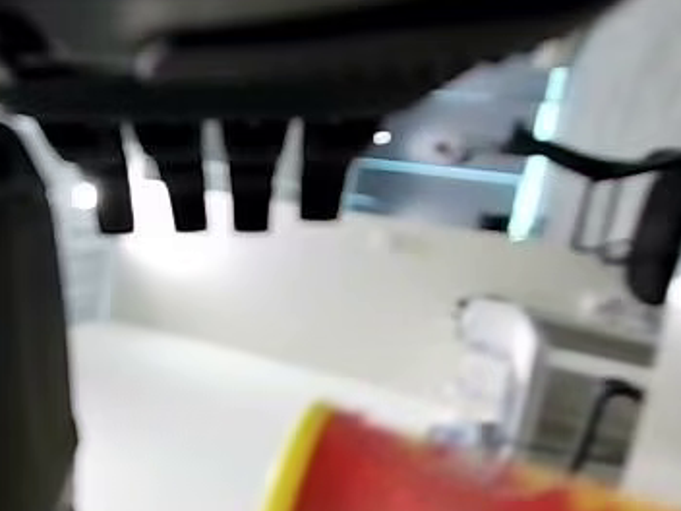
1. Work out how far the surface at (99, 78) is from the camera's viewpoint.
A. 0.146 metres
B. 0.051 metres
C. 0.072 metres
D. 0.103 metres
C
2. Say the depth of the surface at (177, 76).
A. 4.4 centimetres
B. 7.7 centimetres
B
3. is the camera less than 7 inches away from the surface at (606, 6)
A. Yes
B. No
A
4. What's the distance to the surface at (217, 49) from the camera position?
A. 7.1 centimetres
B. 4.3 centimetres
A
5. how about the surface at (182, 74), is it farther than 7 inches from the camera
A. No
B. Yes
A
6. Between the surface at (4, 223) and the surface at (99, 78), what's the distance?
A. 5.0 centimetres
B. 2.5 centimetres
B
